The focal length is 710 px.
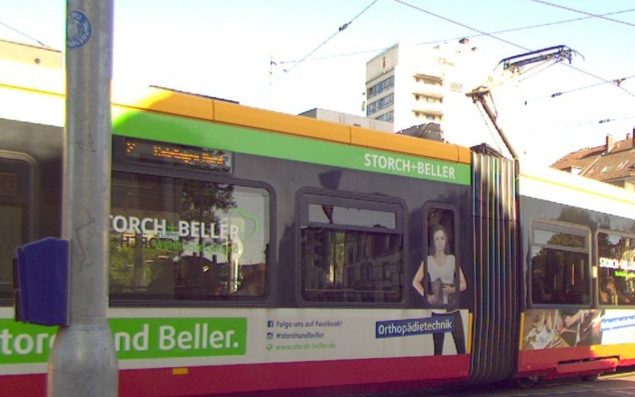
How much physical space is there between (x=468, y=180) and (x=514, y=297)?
1.82 meters

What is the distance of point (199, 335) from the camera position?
7154 millimetres

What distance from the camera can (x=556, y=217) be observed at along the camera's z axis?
10.4m

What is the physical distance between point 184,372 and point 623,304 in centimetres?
818

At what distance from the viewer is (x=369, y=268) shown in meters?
11.0

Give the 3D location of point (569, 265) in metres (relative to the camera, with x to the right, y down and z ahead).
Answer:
(5.76, 1.43, 15.71)

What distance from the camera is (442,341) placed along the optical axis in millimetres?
8755

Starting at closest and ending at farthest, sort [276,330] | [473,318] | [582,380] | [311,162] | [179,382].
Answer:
[179,382], [276,330], [311,162], [473,318], [582,380]

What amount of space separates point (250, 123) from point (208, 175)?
75 centimetres

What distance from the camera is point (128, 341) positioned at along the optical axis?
677 cm

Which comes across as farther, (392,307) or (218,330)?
(392,307)

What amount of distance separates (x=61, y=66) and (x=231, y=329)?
586cm

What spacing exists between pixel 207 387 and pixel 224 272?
117 inches

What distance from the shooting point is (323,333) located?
788cm

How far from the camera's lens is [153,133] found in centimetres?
716

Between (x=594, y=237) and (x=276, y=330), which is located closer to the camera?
(x=276, y=330)

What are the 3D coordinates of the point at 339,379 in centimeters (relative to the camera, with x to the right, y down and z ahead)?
(25, 198, 797)

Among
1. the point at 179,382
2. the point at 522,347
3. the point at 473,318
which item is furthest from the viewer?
the point at 522,347

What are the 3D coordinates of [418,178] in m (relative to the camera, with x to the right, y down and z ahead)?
(1.26, -0.24, 8.81)

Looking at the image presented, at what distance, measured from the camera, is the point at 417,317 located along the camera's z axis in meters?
8.56

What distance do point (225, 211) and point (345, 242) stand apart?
1.78 meters

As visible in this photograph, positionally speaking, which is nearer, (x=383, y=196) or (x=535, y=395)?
(x=383, y=196)

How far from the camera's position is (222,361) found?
7.25m
